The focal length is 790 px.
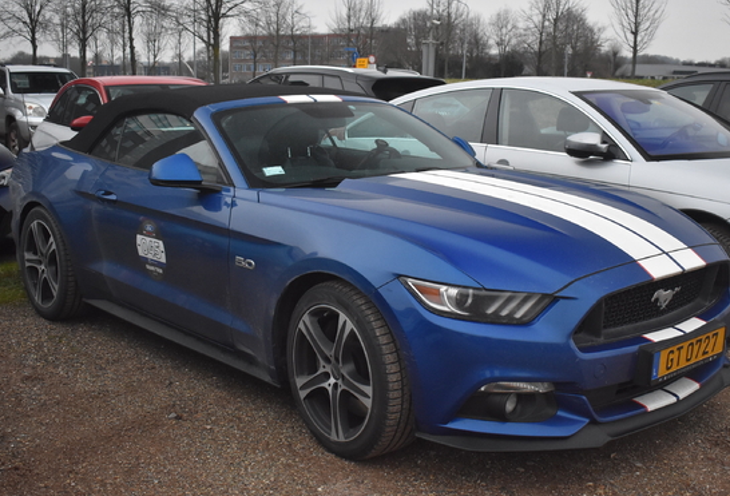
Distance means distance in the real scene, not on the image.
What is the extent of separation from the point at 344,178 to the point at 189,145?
0.83 meters

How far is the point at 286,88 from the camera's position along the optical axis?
4.37m

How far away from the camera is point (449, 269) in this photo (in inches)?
107

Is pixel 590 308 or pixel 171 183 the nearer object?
pixel 590 308

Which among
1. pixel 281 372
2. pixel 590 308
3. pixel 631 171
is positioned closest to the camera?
pixel 590 308

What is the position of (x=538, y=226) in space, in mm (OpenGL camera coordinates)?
(660, 82, -2985)

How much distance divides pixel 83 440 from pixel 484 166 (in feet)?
7.90

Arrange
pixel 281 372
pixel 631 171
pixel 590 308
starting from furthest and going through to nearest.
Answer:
pixel 631 171, pixel 281 372, pixel 590 308

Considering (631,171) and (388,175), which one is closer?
(388,175)

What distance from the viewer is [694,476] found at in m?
2.98

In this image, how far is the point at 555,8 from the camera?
36.1 meters

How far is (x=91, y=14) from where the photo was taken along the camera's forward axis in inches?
1415

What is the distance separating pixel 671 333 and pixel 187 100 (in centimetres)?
258

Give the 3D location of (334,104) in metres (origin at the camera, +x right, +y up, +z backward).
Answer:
(-0.16, 0.76, -4.17)

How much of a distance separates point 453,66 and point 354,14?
77.8 feet

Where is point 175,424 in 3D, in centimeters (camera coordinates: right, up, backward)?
(-83, -78, -349)

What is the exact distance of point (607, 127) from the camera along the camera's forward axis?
5.16 m

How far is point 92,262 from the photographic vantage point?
4.51 m

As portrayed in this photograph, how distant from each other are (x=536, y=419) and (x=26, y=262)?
3717mm

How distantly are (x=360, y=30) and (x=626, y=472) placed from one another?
35.5 m

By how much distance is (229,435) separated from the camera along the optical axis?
338cm

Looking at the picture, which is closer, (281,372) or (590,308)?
(590,308)

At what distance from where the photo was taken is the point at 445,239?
284 cm
